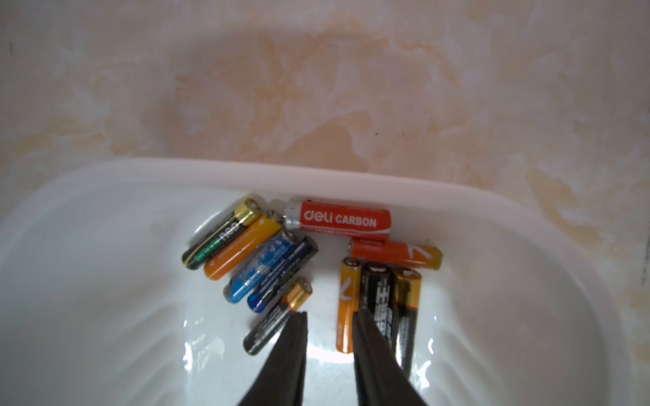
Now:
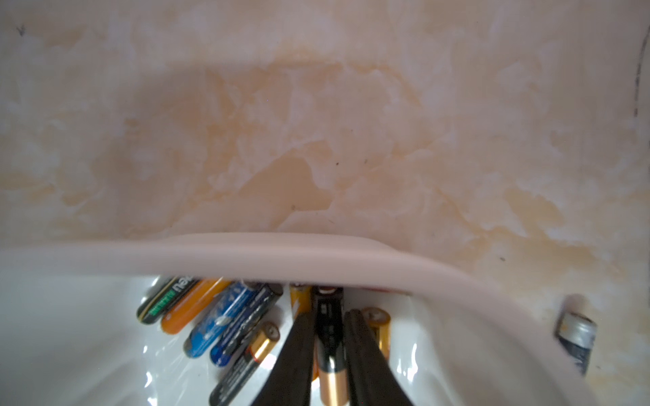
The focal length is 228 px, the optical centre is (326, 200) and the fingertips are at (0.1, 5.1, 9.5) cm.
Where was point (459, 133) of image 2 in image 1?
[491, 114]
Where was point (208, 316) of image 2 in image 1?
[249, 265]
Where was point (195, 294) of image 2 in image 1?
[238, 244]
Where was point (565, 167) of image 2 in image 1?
[583, 154]
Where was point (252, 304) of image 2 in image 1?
[291, 257]
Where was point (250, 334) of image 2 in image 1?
[285, 286]
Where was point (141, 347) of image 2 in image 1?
[182, 291]
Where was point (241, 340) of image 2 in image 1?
[276, 290]
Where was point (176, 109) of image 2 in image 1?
[227, 70]
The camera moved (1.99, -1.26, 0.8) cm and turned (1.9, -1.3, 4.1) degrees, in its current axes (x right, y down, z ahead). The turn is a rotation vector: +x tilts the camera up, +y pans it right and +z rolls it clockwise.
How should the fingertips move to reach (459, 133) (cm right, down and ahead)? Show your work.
Same point in image 1: (491, 114)
Lens distortion: small
Corrected for the turn = (491, 114) rotated by (-1.9, 1.3, -4.1) degrees = (490, 109)
Shift in x = 490 - 459 = 31 px
Pixels from centre = 490 - 326 = 164 px
Depth = (focal length · move right - pixels from centre · move ahead) / shift = (228 · 1.99 - 164 · 0.8) / 31 = (453.72 - 131.2) / 31 = 322.52 / 31 = 10.4 cm
Right of the camera ≈ 6.1 cm
Down from the camera ≈ -2.8 cm
Offset = (right, down, depth) - fingertips = (6.1, -2.8, 10.4) - (0.1, 5.1, 9.5) = (6.0, -7.9, 0.9) cm
Between the fingers? no
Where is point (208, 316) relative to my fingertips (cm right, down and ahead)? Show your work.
Same point in image 1: (249, 265)
Lens distortion: small
Corrected for the turn = (249, 265) rotated by (-1.9, 1.3, -4.1) degrees = (259, 278)
Shift in x = 259 - 208 = 51 px
Pixels from centre = 259 - 326 = -67 px
Depth = (focal length · move right - pixels from centre · move ahead) / shift = (228 · 1.99 - (-67) · 0.8) / 51 = (453.72 - (-53.6)) / 51 = 507.32 / 51 = 9.9 cm
Right of the camera ≈ -5.2 cm
Down from the camera ≈ 4.8 cm
Offset = (right, down, depth) - fingertips = (-5.2, 4.8, 9.9) - (0.1, 5.1, 9.5) = (-5.3, -0.3, 0.4) cm
Between the fingers? no
